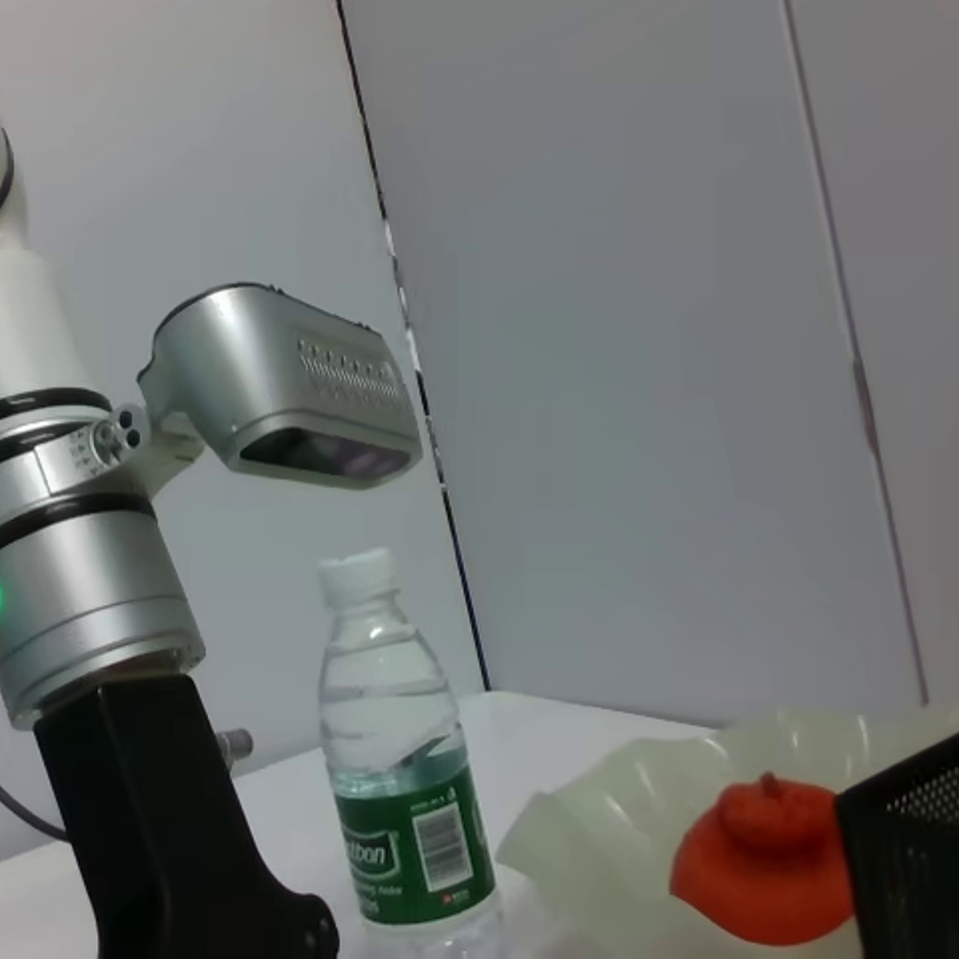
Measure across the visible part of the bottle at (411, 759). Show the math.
Real size ≈ 5.8 cm
Endpoints: (330, 778), (464, 748)
Size in pixels = sqrt((464 - 330)^2 + (778 - 748)^2) = 137 px
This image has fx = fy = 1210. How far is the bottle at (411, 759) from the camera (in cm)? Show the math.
Distance from the camera = focal length * real size / size in pixels = 1210 * 5.8 / 137 = 51.2 cm
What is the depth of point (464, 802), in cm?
50.6
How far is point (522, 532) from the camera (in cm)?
89.7
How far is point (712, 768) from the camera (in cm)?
55.9
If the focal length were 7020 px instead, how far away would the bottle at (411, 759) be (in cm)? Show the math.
Distance from the camera = focal length * real size / size in pixels = 7020 * 5.8 / 137 = 297.2 cm
